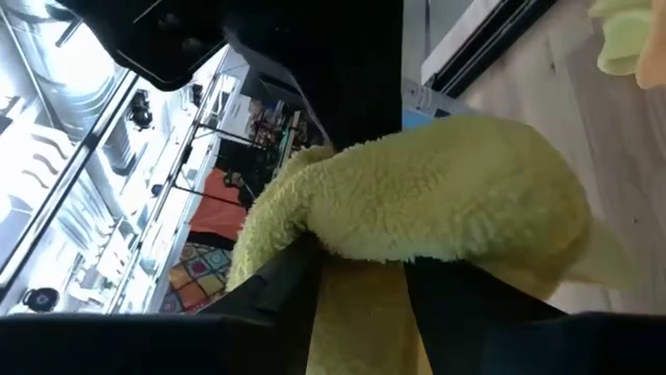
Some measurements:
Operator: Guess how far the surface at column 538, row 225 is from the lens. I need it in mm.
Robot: ~78 millimetres
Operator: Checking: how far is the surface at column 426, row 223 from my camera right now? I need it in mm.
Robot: ~82 millimetres
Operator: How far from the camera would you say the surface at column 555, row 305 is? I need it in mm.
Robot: ~292 millimetres
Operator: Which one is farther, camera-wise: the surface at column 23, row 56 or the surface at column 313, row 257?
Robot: The surface at column 23, row 56
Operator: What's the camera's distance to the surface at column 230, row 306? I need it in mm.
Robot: ~60 millimetres
